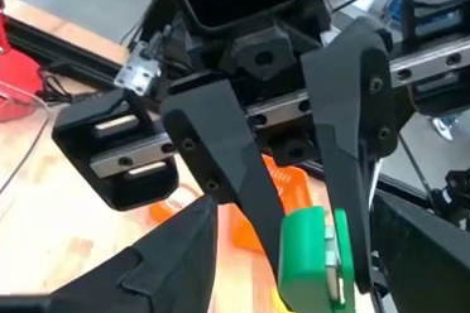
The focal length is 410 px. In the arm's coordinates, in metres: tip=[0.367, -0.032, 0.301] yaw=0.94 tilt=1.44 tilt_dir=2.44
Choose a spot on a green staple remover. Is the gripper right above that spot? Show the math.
Green staple remover: pixel (316, 265)
Where the gripper would land: (265, 248)
Gap right in the image ≈ 0.000 m
Gap up in the image ≈ -0.024 m
Image right, in the arm's axes = (cos(yaw), sin(yaw)) = (cos(0.94), sin(0.94)) = (0.590, 0.808)
Image up, in the arm's axes = (-sin(yaw), cos(yaw)) = (-0.808, 0.590)
Move = gap right * image right + gap up * image up = 0.000 * (0.590, 0.808) + (-0.024) * (-0.808, 0.590) = (0.019, -0.014) m
Goal = tip + move = (0.367, -0.032) + (0.019, -0.014) = (0.386, -0.046) m
Length of the move = sqrt(0.019^2 + (-0.014)^2) = 0.024 m
Lined up (within 0.02 m)? 0.024 >= 0.02, so no
